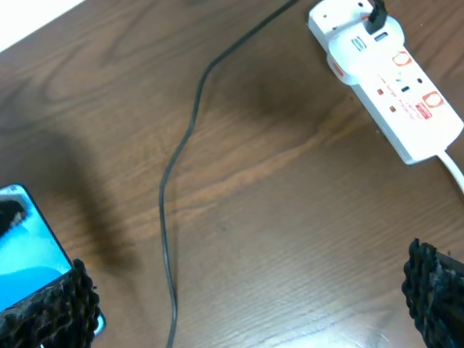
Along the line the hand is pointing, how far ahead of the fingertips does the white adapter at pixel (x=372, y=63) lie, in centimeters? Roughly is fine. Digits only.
25
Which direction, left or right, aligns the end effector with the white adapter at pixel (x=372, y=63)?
right
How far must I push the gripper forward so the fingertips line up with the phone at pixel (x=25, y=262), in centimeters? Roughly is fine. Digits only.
14
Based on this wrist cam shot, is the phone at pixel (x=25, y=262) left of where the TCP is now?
Yes.
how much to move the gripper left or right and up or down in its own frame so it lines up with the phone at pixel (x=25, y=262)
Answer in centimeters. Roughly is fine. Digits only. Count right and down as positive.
-18, 11
